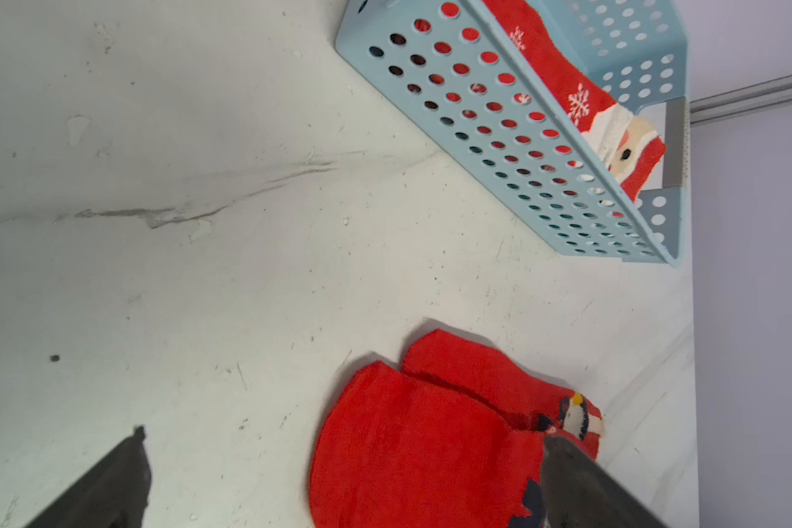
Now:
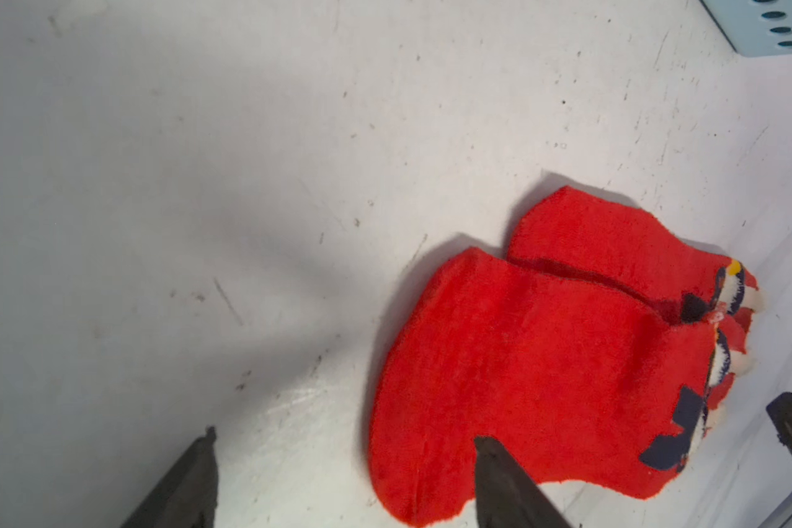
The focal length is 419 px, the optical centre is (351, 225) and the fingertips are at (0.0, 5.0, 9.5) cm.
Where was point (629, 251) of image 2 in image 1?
[486, 374]
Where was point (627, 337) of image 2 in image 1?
[487, 435]
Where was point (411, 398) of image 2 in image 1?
[338, 454]
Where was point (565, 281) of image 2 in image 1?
[436, 388]
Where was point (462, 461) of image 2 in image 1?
[369, 506]
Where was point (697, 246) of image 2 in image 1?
[544, 379]
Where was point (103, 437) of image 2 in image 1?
[170, 444]
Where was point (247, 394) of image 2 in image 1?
[244, 433]
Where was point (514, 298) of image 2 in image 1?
[403, 395]
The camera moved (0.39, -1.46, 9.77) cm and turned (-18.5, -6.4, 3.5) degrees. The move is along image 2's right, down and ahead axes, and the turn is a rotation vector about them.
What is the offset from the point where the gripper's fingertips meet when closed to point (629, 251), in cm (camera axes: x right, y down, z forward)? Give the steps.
In image 1: (486, 374)
Lens distortion: small
Corrected for the turn = (486, 374) rotated by (18.5, 6.4, -3.5) degrees = (535, 226)
Disparity in x = 535 − 629 = -94 px
Pixels from centre = 535 − 351 = 184 px
Depth = (focal length × move right − pixels from centre × move ahead) ÷ disparity = (419 × 0.39 − 184 × 9.77) ÷ (-94) = (163.41 − 1797.68) ÷ (-94) = -1634.27 ÷ (-94) = 17.4 cm
Right of the camera = (x − centre x) × depth ÷ focal length = (629 − 351) × 17.4 ÷ 419 = 11.5 cm
Down from the camera = (y − centre y) × depth ÷ focal length = (251 − 225) × 17.4 ÷ 419 = 1.1 cm
From the fingertips = (right, down, depth) − fingertips = (11.5, 1.1, 17.4) − (0.0, 5.0, 9.5) = (11.5, -3.9, 7.9) cm
Between the fingers? no
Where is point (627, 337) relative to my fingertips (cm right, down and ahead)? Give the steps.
In image 1: (487, 435)
Lens distortion: small
Corrected for the turn = (487, 435) rotated by (18.5, 6.4, -3.5) degrees = (533, 281)
Disparity in x = 533 − 627 = -94 px
Pixels from centre = 533 − 351 = 182 px
Depth = (focal length × move right − pixels from centre × move ahead) ÷ disparity = (419 × 0.39 − 182 × 9.77) ÷ (-94) = (163.41 − 1778.14) ÷ (-94) = -1614.73 ÷ (-94) = 17.2 cm
Right of the camera ≈ 11.4 cm
Down from the camera ≈ 4.3 cm
From the fingertips = (right, down, depth) − fingertips = (11.4, 4.3, 17.2) − (0.0, 5.0, 9.5) = (11.4, -0.7, 7.7) cm
Between the fingers? no
